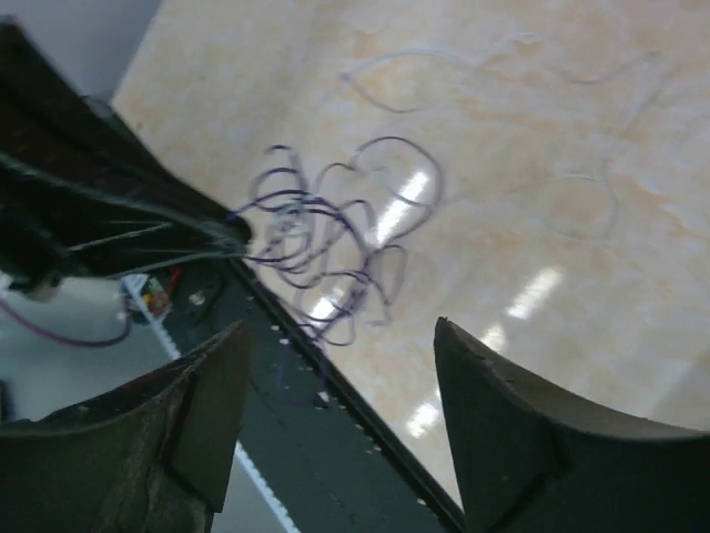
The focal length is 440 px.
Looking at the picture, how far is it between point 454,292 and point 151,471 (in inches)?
11.83

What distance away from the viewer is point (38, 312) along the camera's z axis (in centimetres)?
63.8

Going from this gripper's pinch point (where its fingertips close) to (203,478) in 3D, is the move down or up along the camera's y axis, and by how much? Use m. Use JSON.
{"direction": "down", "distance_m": 0.026}

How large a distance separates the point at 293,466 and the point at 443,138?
1.059 feet

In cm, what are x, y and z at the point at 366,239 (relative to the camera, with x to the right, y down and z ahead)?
(1.1, -2.8, 39.1)

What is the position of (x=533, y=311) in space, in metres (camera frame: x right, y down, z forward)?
(0.131, 0.030, 0.319)

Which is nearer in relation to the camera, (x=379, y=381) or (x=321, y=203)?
(x=379, y=381)

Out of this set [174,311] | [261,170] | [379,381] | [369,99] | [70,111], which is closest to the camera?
[70,111]

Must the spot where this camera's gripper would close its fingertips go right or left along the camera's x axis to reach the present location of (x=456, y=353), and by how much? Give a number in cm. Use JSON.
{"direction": "right", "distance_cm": 3.2}

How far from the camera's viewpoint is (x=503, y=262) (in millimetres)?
333

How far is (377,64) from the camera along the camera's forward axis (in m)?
0.401

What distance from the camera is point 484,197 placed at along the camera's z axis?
1.126ft

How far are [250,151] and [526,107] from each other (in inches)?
11.03

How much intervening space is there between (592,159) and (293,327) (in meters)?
0.289

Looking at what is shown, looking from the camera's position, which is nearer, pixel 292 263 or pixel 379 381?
pixel 379 381

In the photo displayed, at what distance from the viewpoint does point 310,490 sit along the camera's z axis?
39.0 cm

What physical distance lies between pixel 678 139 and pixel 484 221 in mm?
135

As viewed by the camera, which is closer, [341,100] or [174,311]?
[341,100]

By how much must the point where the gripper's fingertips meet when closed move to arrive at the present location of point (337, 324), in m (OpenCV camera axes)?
(-0.012, 0.030, 0.250)

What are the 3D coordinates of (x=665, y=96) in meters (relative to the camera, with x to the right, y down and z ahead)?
(0.209, -0.117, 0.290)

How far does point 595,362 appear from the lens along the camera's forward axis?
29.7 centimetres

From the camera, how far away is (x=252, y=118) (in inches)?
18.56

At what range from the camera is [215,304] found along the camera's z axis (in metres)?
0.471

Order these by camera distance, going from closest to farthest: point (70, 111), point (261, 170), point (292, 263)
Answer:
point (70, 111) < point (292, 263) < point (261, 170)

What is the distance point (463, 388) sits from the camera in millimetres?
113

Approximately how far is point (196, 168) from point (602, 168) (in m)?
0.416

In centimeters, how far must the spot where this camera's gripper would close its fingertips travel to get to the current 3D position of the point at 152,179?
10.9
